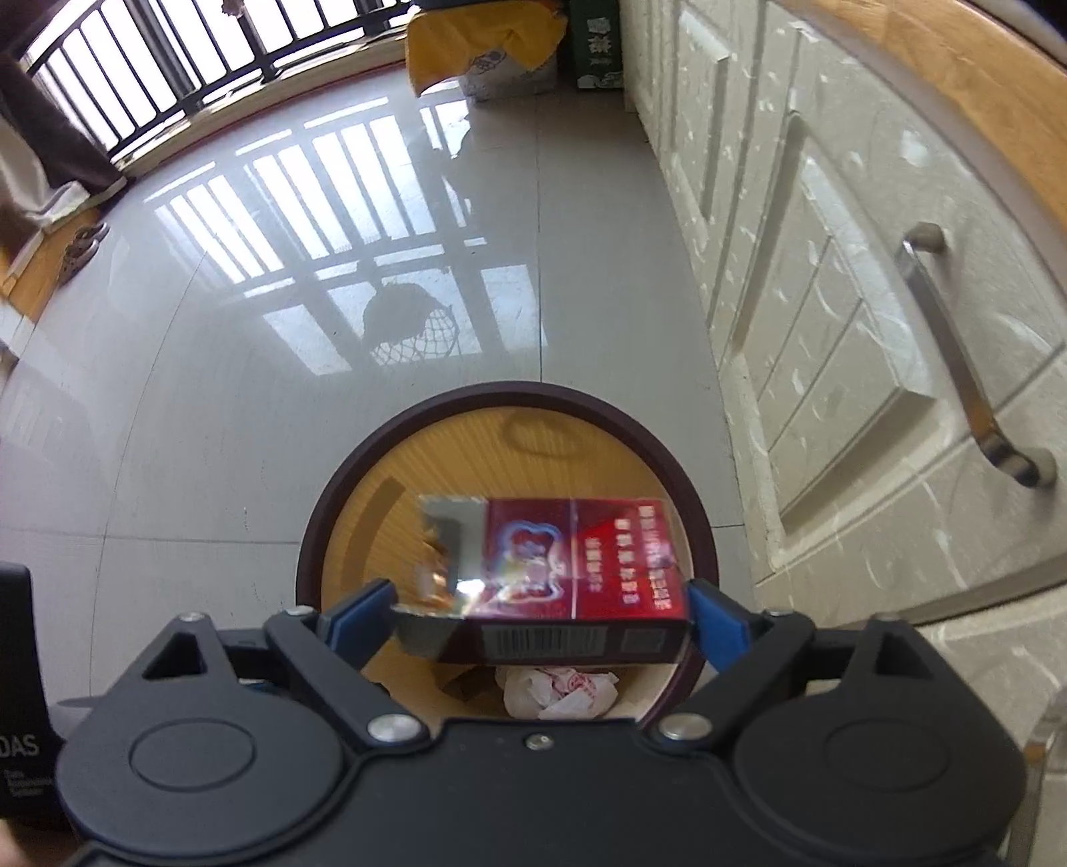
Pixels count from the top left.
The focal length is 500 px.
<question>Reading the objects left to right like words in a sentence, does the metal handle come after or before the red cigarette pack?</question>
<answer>after</answer>
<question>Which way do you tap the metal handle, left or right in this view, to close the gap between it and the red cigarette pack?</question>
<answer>left</answer>
